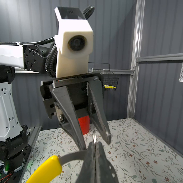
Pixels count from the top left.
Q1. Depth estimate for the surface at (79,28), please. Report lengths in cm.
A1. 10.2 centimetres.

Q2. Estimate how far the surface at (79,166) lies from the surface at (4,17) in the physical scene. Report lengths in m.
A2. 0.845 metres.

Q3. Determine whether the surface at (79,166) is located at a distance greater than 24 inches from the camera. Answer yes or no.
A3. No.

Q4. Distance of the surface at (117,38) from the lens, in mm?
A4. 771 millimetres.

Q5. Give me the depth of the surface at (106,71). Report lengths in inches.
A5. 30.5 inches.

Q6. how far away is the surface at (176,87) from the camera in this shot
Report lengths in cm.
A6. 53.9 centimetres.

